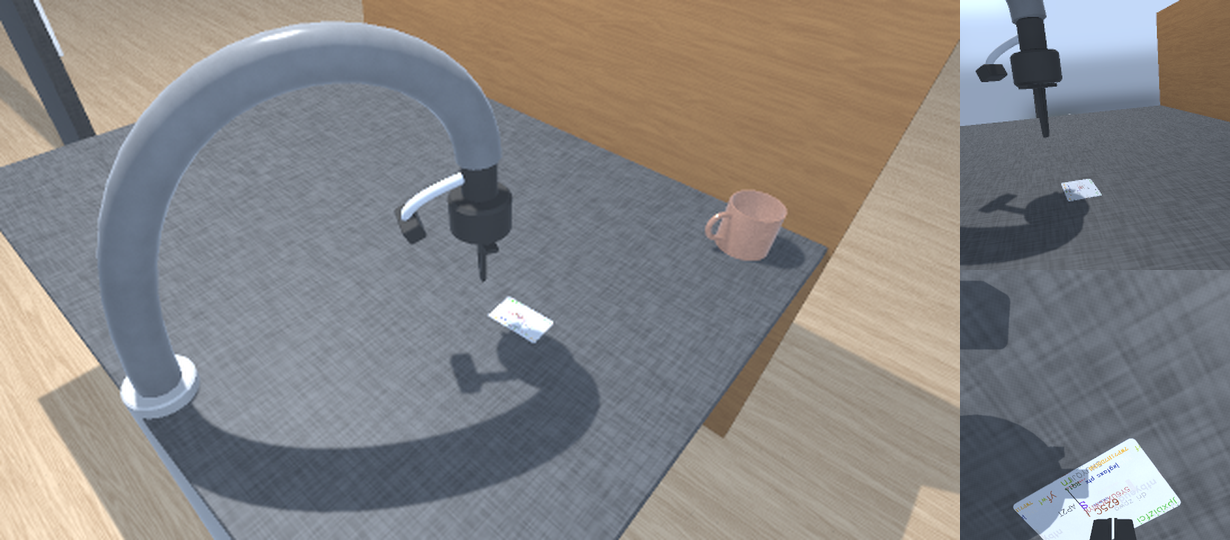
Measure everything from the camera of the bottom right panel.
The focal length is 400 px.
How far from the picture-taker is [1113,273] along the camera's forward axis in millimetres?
182

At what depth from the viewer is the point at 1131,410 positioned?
209mm

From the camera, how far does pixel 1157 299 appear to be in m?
0.185

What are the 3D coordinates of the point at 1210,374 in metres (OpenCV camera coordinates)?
(0.058, -0.015, 0.198)

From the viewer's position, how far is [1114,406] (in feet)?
0.686

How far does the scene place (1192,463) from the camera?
220mm

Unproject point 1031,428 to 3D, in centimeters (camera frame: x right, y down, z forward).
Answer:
(-3.4, 1.3, 21.8)

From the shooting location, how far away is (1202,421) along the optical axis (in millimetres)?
208

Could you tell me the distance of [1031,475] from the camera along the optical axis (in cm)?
23.1

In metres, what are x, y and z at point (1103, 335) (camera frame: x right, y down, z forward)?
(0.004, -0.033, 0.194)

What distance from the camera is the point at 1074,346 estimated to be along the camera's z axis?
197 mm

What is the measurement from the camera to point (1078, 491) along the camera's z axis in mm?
232
